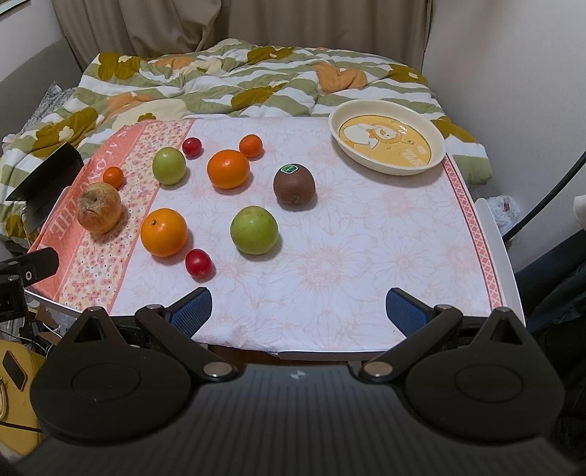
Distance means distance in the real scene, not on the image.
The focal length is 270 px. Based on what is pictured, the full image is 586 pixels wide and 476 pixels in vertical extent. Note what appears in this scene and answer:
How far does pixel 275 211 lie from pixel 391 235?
0.150 meters

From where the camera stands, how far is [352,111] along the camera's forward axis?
0.462 meters

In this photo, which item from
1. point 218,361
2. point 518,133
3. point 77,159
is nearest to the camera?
point 218,361

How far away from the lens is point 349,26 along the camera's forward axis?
1194 millimetres

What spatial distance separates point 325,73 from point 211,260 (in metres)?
0.886

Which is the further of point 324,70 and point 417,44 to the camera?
point 417,44

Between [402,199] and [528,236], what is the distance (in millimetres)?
612

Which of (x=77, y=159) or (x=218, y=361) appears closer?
(x=218, y=361)

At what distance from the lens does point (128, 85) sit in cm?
88.9

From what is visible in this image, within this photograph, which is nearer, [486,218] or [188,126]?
[486,218]

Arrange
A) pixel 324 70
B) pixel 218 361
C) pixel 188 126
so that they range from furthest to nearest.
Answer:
pixel 324 70 → pixel 188 126 → pixel 218 361

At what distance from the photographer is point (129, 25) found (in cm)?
97.4

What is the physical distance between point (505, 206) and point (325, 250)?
74.8cm

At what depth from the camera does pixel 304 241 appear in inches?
12.78

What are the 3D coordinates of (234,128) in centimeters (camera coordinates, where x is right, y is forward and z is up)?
(-11.1, 46.0, 17.7)

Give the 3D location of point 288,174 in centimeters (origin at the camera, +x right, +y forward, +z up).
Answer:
(-1.0, 33.3, 6.5)

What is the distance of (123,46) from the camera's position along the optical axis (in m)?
1.095

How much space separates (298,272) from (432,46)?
141.2 centimetres

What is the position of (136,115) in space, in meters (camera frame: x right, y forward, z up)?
(-0.553, 0.772, 0.387)

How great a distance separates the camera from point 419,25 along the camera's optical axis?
1.025 metres

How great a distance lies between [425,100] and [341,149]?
0.699m

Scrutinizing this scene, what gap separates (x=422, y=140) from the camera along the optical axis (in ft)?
1.444

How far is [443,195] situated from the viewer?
0.370 m
